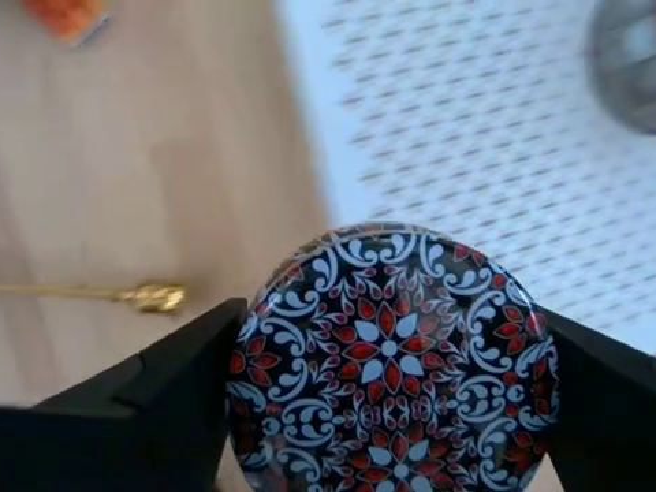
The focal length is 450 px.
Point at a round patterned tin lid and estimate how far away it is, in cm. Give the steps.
Position in the image: (392, 391)
Edges: (231, 357), (555, 357)
Size in pixels = 555 − 231 = 324 px
Physical size ≈ 6.1 cm
Depth = focal length × physical size / size in pixels = 450 × 6.1 / 324 = 8.5 cm
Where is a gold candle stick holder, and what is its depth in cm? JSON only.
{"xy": [156, 295], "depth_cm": 31.1}
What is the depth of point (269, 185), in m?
0.329
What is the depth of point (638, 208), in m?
0.212
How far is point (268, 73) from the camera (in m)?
0.325
